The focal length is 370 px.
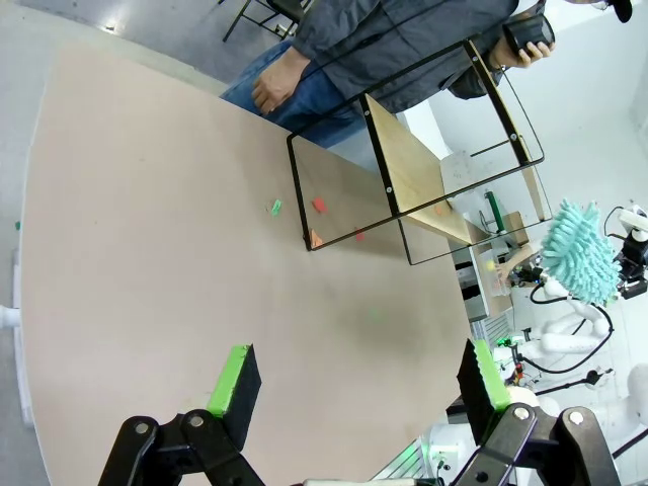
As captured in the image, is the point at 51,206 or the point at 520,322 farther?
the point at 520,322

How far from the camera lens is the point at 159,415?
11.45 inches

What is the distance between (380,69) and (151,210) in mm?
538

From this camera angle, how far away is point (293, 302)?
499 mm

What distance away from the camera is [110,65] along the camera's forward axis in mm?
357

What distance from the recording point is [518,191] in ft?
9.636

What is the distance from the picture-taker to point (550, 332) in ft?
6.275

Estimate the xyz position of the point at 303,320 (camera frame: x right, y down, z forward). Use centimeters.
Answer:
(-2.9, 10.0, 50.2)

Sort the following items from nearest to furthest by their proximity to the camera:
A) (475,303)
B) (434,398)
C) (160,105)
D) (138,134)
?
(138,134) → (160,105) → (434,398) → (475,303)

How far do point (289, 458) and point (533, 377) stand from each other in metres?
2.827

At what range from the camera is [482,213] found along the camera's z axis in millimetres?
2215

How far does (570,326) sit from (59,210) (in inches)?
96.56

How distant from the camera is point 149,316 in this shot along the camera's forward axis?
321 millimetres

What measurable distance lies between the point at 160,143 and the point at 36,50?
115.4 centimetres

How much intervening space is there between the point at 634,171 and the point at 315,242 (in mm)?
3593

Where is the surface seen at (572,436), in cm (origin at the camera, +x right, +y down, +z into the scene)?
(6.8, 5.2, 7.5)

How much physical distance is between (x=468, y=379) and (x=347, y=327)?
18.23 inches

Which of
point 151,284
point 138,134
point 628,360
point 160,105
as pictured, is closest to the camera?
point 151,284

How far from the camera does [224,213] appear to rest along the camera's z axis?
1.466 ft

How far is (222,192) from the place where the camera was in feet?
1.487

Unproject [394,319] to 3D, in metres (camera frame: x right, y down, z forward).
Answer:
(0.143, 0.144, 0.726)

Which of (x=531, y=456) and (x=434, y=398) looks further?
(x=434, y=398)

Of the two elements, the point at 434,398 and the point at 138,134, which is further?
the point at 434,398
